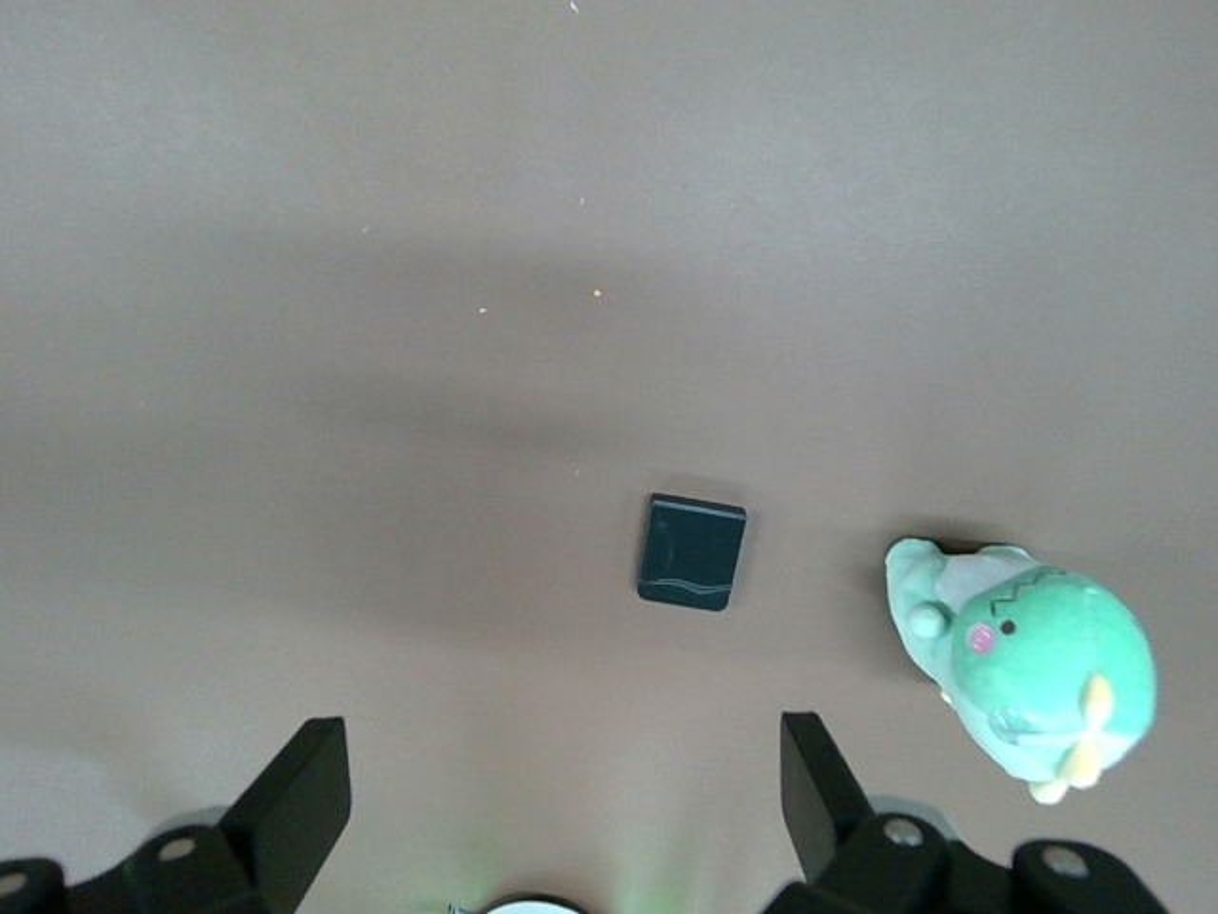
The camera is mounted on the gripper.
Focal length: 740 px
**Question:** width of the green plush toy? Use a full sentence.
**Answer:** The breadth of the green plush toy is about 4.2 inches.

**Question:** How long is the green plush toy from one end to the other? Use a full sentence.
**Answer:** The real-world length of the green plush toy comes to approximately 7.3 inches.

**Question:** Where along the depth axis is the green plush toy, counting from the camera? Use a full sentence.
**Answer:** The green plush toy is at a depth of 15.4 inches.

